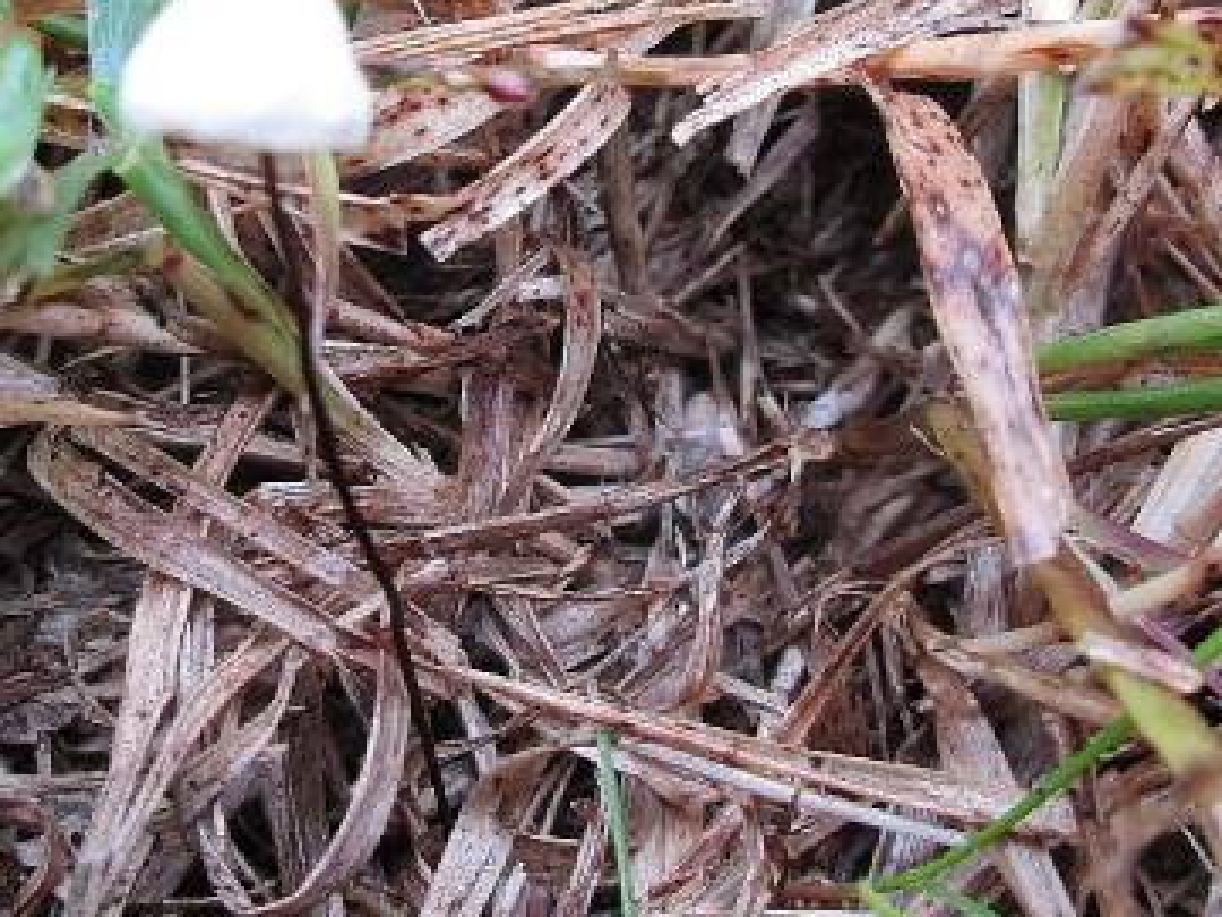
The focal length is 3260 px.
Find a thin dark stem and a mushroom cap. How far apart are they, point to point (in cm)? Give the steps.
Thin dark stem: at (344, 494), depth ≈ 12.9 cm
Mushroom cap: at (249, 66), depth ≈ 11.3 cm
Offset across the image ≈ 1.6 cm
Depth offset = 12.9 − 11.3 = 1.6 cm
Straight-line distance = √(offset across the image² + depth offset²) = √(1.6² + 1.6²) = 2.3 cm
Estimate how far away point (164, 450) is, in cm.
14.6
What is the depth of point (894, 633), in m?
0.142
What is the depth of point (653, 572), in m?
0.145
